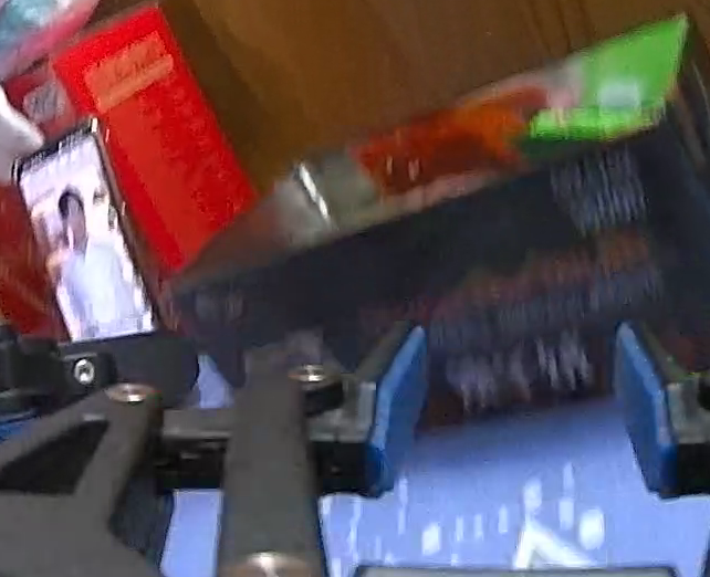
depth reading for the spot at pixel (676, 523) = 19.4 centimeters
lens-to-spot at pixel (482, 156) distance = 35.5 centimeters
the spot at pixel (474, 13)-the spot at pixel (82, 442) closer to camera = The spot at pixel (82, 442)
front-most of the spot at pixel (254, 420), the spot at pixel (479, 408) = The spot at pixel (254, 420)
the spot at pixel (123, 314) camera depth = 44.0 centimeters
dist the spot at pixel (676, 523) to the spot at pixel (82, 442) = 15.7 centimeters
